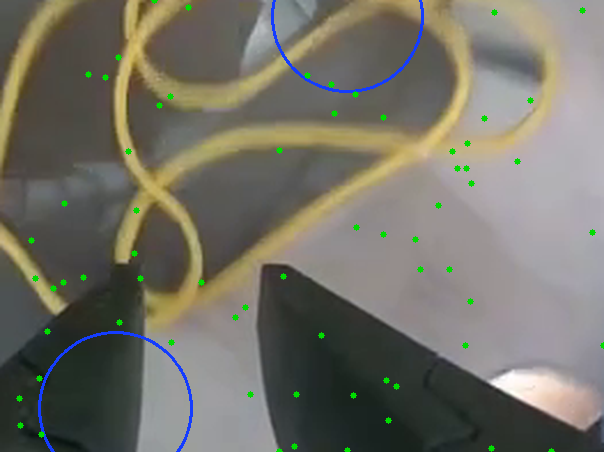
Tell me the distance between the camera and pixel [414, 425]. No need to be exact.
About 67 mm.
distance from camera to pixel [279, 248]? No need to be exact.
About 157 mm.
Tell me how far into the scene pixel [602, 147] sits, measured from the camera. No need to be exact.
About 182 mm.
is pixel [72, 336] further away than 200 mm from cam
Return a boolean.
False
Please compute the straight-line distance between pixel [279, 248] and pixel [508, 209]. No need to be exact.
About 54 mm.
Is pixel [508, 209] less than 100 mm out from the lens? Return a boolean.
False
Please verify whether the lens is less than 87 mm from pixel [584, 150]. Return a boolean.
False
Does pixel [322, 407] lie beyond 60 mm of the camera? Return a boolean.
True
